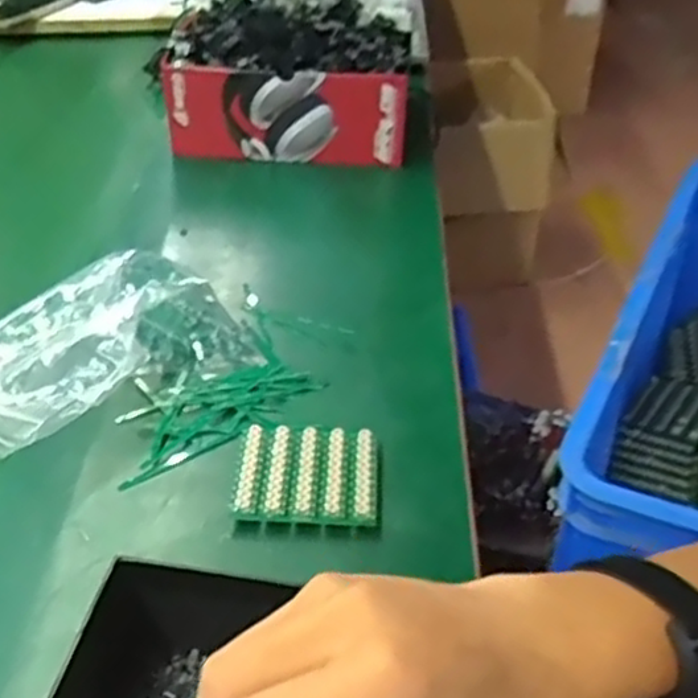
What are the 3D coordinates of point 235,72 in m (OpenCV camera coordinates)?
(-0.110, -0.259, 0.840)

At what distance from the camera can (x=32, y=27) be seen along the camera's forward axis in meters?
1.21

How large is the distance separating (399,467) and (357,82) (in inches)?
17.47

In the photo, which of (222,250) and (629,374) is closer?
(222,250)

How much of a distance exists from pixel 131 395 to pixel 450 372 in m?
0.23

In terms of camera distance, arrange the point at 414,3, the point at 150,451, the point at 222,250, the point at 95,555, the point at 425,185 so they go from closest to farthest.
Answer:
the point at 95,555
the point at 150,451
the point at 222,250
the point at 425,185
the point at 414,3

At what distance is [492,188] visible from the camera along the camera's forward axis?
194.1cm

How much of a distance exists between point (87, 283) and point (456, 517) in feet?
1.13

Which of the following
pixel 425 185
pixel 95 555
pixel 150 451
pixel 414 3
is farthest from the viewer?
pixel 414 3

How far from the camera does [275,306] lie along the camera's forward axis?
26.73 inches

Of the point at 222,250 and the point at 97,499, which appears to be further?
the point at 222,250

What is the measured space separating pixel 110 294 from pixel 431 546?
0.32 metres

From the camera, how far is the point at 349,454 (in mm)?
531

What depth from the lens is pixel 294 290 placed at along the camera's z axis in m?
0.70

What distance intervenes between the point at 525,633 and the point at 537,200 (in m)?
1.81

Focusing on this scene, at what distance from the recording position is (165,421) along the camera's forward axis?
1.860ft

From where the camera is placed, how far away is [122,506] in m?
0.51

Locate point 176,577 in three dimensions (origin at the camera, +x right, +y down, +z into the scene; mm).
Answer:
(-75, 99, 349)

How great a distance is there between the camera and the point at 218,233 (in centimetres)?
76.7

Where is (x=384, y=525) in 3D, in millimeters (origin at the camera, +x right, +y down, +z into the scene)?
(20, 107, 495)

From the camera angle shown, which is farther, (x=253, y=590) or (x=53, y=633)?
(x=53, y=633)

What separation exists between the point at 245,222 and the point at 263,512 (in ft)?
1.18

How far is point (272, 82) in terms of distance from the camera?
83.9 centimetres
